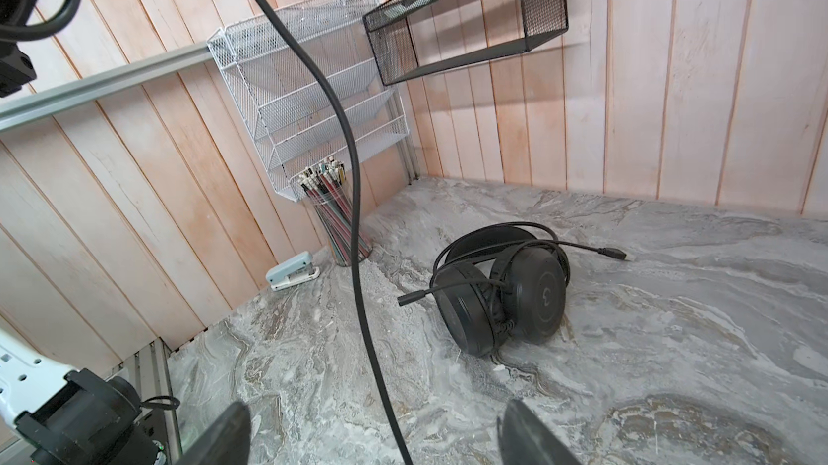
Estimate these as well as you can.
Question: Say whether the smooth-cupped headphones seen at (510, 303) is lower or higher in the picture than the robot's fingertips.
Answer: Higher

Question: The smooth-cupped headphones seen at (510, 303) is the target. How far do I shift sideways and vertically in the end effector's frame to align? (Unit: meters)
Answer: Right: 0.147m and down: 0.134m

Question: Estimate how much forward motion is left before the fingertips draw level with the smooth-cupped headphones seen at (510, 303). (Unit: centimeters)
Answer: 21.2cm

